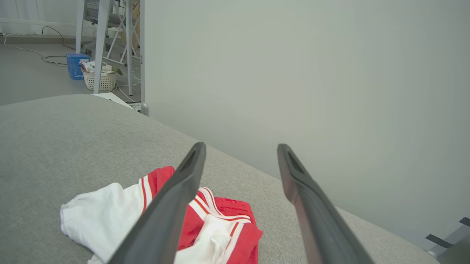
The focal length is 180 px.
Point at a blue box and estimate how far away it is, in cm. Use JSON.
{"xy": [74, 58], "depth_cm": 138.2}
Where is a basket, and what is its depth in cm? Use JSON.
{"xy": [108, 80], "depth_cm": 136.3}
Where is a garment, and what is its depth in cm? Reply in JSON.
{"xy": [100, 215], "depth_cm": 23.2}
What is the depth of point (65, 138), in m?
0.353
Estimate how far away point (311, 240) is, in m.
0.062
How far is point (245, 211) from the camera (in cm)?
28.4
